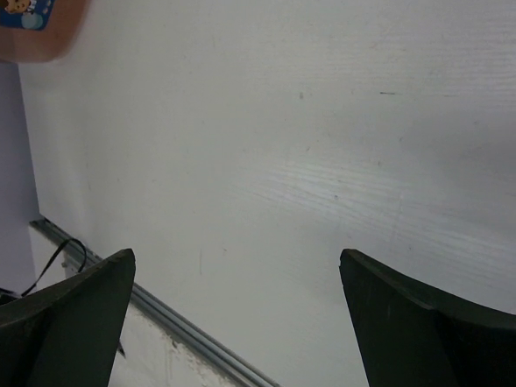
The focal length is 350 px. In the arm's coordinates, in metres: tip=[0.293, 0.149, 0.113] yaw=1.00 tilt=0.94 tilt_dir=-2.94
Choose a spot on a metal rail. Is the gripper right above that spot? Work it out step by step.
Metal rail: at (201, 334)
Where the gripper would land: (359, 208)
Gap right in the image ≈ -0.178 m
Gap up in the image ≈ -0.178 m
Image right, in the arm's axes = (cos(yaw), sin(yaw)) = (cos(1.00), sin(1.00)) = (0.540, 0.841)
Image up, in the arm's axes = (-sin(yaw), cos(yaw)) = (-0.841, 0.540)
Move = gap right × image right + gap up × image up = -0.178 × (0.540, 0.841) + (-0.178) × (-0.841, 0.540) = (0.054, -0.246) m
Goal = tip + move = (0.293, 0.149) + (0.054, -0.246) = (0.347, -0.097) m
Distance to move = √(0.054² + (-0.246)²) = 0.252 m
Lined up (within 0.02 m)? 0.252 ≥ 0.02, so no
